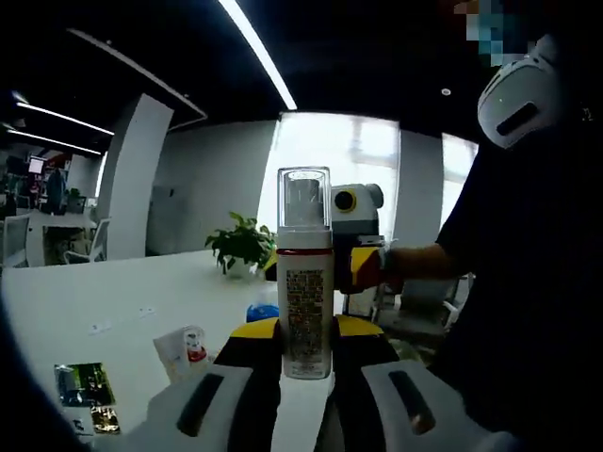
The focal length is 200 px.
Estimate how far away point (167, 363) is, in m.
0.179
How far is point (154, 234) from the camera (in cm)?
303.1
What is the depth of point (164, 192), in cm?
301.2
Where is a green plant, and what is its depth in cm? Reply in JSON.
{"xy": [248, 244], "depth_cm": 102.8}
